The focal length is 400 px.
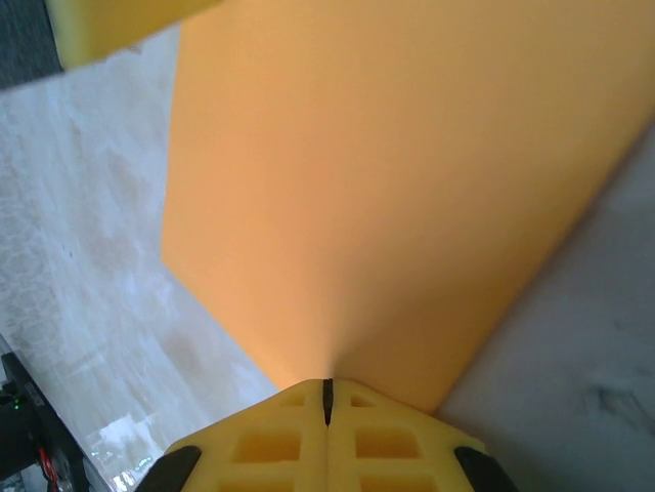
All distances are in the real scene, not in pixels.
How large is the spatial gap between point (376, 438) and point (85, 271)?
0.600 ft

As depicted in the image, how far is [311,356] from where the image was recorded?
9.8 cm

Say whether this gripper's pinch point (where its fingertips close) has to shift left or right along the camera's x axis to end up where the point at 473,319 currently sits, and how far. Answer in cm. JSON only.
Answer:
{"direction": "right", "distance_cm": 2.4}

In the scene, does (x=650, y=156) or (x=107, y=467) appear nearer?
(x=650, y=156)

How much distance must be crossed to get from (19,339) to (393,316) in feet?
1.443

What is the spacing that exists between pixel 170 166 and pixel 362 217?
7.2cm

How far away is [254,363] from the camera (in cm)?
11.6

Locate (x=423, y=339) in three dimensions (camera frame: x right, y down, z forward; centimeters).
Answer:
(1.8, 1.7, 7.6)

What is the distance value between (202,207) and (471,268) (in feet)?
0.257

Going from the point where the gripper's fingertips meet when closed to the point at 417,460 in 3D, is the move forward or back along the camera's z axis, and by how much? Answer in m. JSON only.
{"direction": "back", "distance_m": 0.033}

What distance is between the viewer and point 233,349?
0.400ft

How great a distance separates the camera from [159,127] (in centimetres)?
12.0

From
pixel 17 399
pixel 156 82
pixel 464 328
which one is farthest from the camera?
pixel 17 399

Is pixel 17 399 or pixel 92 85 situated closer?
pixel 92 85

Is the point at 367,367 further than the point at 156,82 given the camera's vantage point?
No

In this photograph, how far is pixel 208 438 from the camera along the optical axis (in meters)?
0.066

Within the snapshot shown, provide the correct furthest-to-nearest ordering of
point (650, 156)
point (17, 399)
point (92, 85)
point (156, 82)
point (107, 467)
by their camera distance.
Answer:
point (17, 399)
point (107, 467)
point (92, 85)
point (156, 82)
point (650, 156)

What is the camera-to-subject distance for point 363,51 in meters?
0.069

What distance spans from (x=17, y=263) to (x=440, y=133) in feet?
1.153

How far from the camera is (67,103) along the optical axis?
16.4cm

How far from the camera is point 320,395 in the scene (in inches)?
3.22

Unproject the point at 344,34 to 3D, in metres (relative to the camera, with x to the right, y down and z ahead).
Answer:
(0.003, -0.038, 0.071)

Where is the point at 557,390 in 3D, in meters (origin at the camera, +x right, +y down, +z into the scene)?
(0.035, 0.021, 0.061)

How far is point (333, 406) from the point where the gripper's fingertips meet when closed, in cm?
1.7

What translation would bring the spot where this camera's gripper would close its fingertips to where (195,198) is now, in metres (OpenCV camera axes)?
(-0.039, -0.050, 0.022)

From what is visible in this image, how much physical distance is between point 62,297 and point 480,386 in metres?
0.252

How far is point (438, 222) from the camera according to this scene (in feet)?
0.223
